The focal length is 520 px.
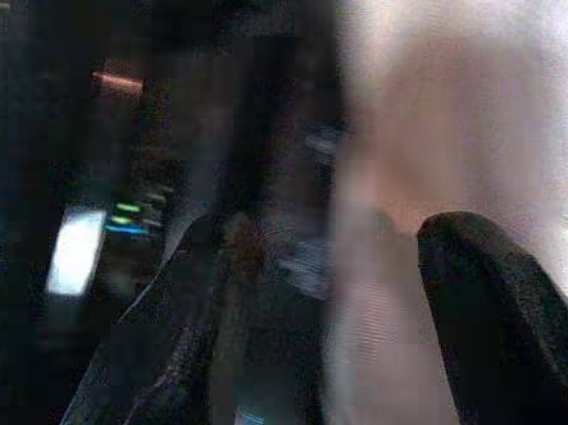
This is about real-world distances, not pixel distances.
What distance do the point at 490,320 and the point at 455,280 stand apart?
0.045 feet

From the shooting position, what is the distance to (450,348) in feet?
0.286

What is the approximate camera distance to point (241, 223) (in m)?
0.092

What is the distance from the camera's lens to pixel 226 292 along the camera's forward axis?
75mm

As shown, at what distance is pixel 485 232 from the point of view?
8.5cm

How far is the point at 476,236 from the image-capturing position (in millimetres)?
83

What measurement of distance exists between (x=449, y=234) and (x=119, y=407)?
0.058 metres

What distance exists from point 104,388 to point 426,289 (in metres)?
0.062

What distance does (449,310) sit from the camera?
88mm

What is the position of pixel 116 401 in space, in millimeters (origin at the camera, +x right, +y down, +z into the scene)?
(-19, 22, 61)

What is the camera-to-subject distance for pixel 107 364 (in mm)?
65

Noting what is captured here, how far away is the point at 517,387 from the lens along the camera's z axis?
0.219ft

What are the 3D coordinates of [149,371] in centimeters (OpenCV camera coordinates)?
(-1.6, 1.9, 6.3)

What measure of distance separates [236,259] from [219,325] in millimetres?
14

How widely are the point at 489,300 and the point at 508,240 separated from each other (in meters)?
0.015

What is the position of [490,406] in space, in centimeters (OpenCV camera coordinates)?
(2.9, 2.7, 7.3)

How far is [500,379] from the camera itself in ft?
0.230
